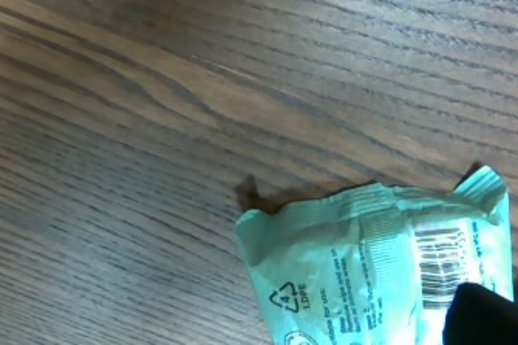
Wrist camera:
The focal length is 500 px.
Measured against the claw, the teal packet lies right.
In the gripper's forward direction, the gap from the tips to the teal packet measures 4.4 centimeters.
